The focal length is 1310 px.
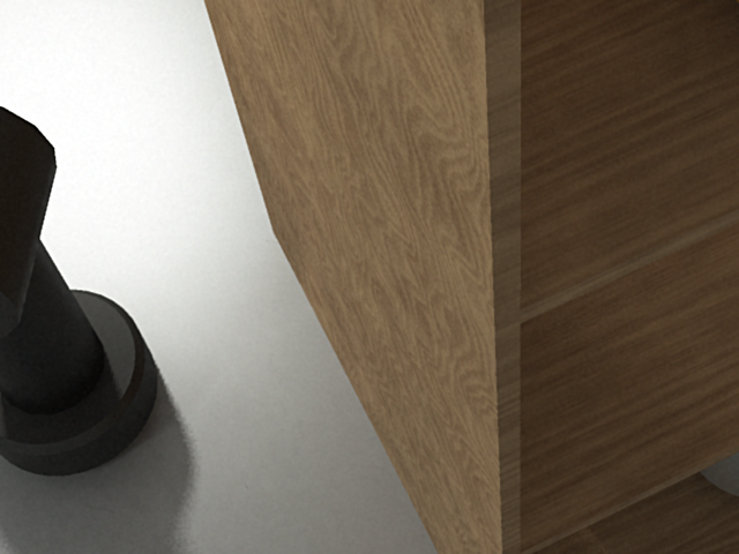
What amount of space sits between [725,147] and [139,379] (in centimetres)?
40.1

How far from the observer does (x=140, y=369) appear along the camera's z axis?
65.3cm

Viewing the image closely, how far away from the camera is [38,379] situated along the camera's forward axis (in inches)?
24.08

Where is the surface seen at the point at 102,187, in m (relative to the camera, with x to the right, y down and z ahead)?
(-0.154, -0.051, 0.753)

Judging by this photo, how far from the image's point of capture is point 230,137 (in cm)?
76.2

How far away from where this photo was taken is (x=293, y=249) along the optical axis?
2.160 feet

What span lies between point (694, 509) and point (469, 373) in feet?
1.003

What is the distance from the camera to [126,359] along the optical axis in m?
0.654

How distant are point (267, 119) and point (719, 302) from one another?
0.629 feet

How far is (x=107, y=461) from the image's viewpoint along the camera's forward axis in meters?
0.660

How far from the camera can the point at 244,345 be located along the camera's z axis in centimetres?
69.1

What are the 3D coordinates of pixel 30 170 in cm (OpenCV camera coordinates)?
(-13.9, -4.4, 53.7)

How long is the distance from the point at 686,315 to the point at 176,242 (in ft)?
1.103

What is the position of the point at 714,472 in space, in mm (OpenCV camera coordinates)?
(159, 90, 605)

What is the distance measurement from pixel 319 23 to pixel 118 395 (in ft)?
1.137

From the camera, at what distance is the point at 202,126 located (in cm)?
76.9

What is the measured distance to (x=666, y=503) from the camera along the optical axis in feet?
2.029
